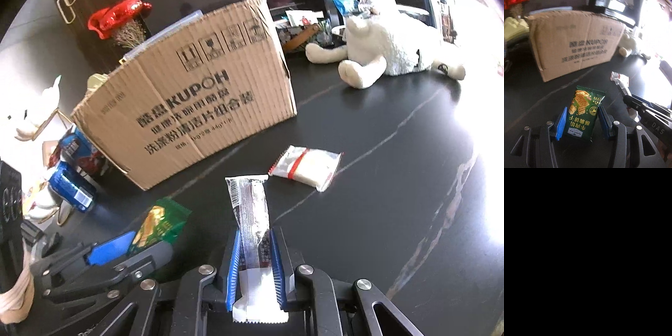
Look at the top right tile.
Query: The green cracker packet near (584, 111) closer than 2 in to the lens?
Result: no
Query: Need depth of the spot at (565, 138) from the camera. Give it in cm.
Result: roughly 11.7 cm
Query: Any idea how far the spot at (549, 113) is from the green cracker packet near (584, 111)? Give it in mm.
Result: roughly 80 mm
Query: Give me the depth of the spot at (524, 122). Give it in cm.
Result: roughly 11.0 cm
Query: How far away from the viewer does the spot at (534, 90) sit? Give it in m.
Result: roughly 0.159 m
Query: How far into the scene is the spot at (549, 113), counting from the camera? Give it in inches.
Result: roughly 5.4 in
